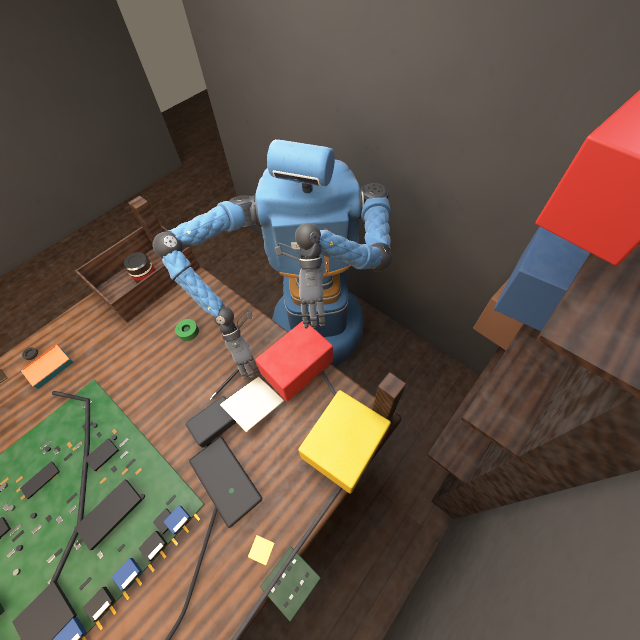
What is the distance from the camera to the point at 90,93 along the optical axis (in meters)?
2.518

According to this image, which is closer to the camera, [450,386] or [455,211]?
[455,211]

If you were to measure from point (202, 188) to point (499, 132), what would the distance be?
2630 millimetres

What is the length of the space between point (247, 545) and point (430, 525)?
1.038 metres

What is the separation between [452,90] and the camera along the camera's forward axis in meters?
1.184

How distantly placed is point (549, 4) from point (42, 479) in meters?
2.008

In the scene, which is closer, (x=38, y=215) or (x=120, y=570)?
(x=120, y=570)

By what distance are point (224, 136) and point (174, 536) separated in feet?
7.038

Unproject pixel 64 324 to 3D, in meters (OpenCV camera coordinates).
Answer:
(-1.096, 0.019, 1.547)

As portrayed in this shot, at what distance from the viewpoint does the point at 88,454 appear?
1237mm

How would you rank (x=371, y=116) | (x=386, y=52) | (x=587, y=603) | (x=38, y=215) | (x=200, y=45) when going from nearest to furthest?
(x=587, y=603)
(x=386, y=52)
(x=371, y=116)
(x=200, y=45)
(x=38, y=215)

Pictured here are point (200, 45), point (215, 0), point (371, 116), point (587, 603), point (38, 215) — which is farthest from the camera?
point (38, 215)

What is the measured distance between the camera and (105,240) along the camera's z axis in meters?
2.868

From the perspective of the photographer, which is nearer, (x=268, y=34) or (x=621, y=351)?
(x=621, y=351)

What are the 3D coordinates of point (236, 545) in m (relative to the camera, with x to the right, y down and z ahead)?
(-0.252, 0.680, 1.088)

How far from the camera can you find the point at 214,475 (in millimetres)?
1180

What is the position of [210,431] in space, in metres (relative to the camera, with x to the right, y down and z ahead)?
(-0.372, 0.379, 1.226)

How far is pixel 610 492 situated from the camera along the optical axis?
710mm

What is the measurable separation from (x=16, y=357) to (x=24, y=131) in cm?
178.3

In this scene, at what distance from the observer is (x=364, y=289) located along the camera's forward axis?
7.735 feet

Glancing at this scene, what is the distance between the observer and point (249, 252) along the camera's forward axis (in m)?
2.740

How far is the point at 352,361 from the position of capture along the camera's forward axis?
221.7 cm

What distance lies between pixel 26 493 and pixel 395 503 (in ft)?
4.943
